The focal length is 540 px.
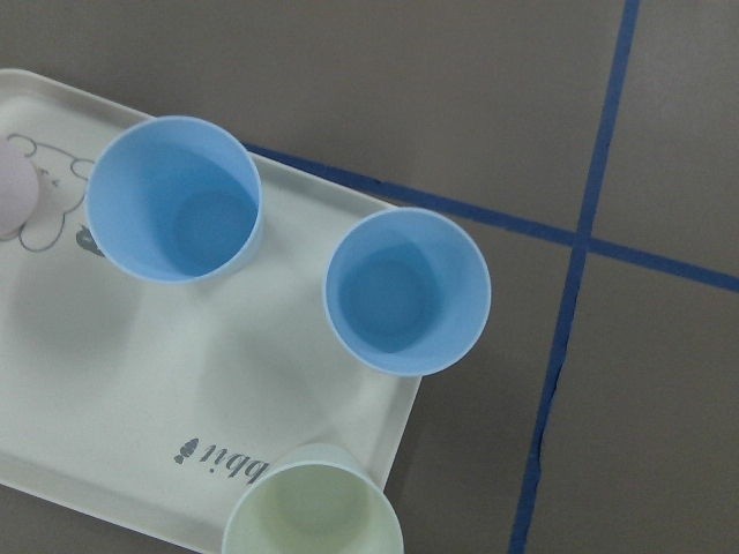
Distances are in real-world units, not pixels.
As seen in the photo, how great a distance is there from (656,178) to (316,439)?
0.27m

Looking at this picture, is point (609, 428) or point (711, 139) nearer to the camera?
point (609, 428)

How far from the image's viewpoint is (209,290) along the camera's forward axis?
31.4cm

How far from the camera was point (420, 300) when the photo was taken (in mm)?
316

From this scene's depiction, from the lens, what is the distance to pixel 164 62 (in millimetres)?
326

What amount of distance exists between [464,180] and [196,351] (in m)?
0.19

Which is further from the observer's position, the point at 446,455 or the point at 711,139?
the point at 711,139

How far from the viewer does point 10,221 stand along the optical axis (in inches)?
12.05

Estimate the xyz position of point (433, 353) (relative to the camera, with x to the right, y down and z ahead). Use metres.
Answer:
(0.031, 0.036, 0.261)

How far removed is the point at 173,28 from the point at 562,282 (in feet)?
0.94

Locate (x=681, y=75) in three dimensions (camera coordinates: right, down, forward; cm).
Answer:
(20.4, -13.4, 35.0)

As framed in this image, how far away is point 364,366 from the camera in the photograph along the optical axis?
1.035 feet

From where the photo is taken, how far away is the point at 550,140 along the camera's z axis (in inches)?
13.37

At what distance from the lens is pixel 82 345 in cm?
30.7

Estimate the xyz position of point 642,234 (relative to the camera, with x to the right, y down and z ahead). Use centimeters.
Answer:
(17.2, -2.9, 33.9)

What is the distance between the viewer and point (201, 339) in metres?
0.31

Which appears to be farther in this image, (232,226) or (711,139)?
(711,139)

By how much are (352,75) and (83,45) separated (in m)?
0.16

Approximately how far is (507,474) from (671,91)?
26.7 centimetres

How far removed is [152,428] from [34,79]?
0.21 metres

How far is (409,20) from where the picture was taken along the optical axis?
0.34 metres
